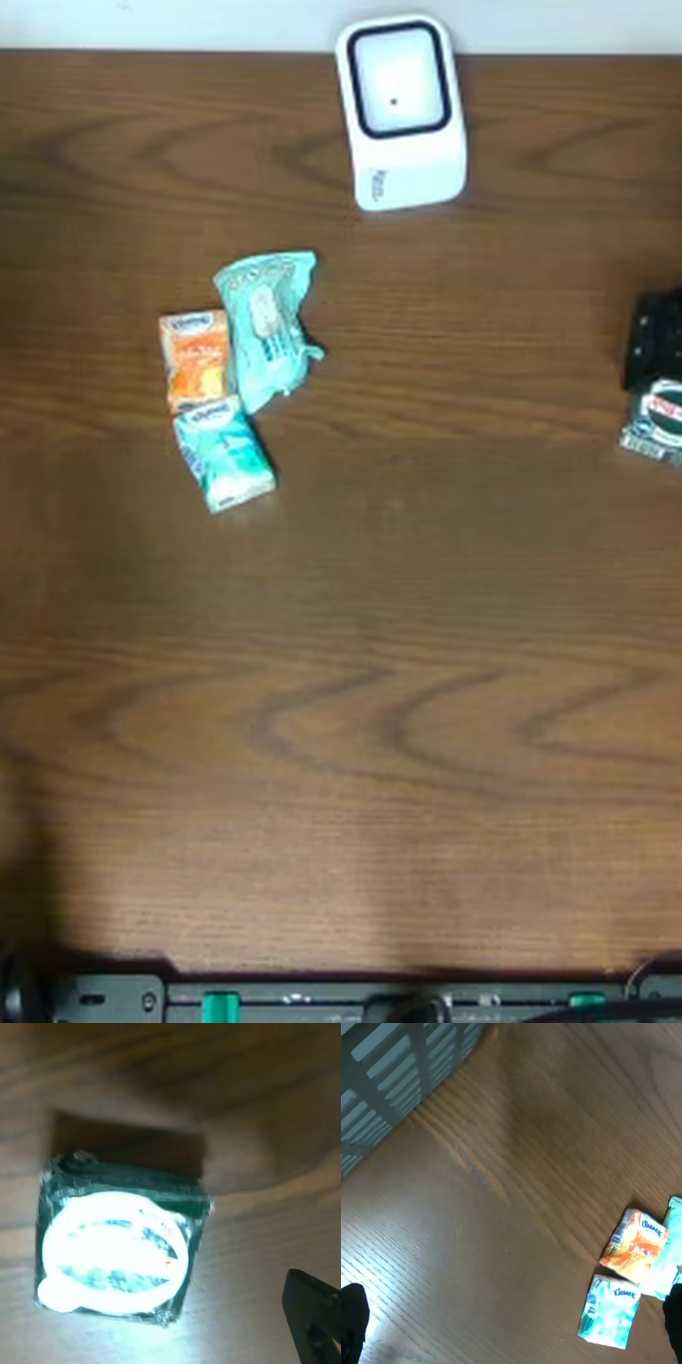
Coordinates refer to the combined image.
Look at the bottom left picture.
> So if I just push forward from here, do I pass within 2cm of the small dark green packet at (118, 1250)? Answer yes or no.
yes
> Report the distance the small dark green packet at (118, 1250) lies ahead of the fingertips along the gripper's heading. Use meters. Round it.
I'd say 0.02m.
